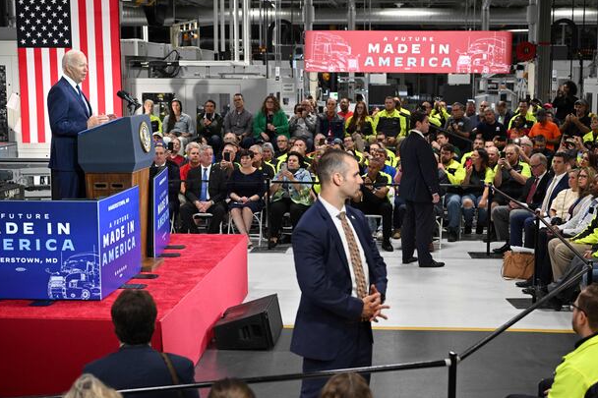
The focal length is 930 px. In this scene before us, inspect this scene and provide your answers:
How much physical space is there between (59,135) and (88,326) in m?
1.90

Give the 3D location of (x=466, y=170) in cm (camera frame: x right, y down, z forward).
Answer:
(250, -42, 1375)

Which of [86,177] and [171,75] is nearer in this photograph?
[86,177]

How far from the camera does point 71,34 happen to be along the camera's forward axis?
11681mm

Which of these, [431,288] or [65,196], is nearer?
[65,196]

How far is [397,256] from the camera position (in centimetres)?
1218

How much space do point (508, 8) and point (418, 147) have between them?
32.8 m

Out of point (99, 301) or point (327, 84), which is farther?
point (327, 84)

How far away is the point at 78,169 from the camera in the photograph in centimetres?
761

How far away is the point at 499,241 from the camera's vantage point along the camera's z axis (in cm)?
1328

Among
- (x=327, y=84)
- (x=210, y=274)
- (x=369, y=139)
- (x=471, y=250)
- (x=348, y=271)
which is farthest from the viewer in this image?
(x=327, y=84)

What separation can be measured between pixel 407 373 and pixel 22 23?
22.9ft

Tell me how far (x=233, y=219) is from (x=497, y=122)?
7.47 m

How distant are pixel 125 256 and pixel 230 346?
4.09ft

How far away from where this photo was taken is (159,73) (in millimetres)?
18782

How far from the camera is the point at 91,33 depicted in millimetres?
11770

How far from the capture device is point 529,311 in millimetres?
5465

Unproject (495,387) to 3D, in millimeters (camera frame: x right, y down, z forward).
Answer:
(1468, 1413, 6863)

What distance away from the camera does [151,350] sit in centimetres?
444

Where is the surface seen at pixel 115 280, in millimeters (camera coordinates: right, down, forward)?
(-1396, 622, 7074)

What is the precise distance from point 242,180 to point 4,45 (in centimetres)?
711

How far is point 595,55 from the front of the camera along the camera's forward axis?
24089 mm

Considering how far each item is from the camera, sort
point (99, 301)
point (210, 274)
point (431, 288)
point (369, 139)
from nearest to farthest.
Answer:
point (99, 301)
point (210, 274)
point (431, 288)
point (369, 139)
